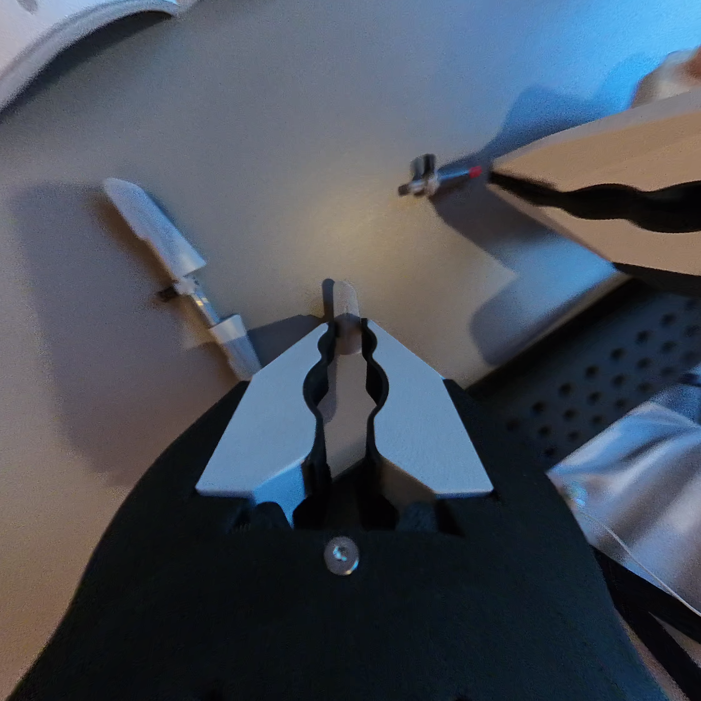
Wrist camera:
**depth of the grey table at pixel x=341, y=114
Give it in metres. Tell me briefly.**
The grey table at pixel x=341, y=114 sits about 0.124 m away.

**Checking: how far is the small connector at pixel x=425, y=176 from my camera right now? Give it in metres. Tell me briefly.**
That's 0.142 m.

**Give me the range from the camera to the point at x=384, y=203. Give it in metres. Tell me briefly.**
Estimated at 0.142 m.

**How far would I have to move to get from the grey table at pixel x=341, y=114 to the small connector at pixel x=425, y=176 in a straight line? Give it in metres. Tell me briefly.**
Somewhere around 0.046 m.

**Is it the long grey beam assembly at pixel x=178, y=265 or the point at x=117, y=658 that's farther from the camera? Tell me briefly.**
The long grey beam assembly at pixel x=178, y=265, it's more distant.

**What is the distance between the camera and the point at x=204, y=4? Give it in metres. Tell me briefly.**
Estimated at 0.102 m.

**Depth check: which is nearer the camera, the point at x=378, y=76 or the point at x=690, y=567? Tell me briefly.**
The point at x=378, y=76 is nearer the lens.

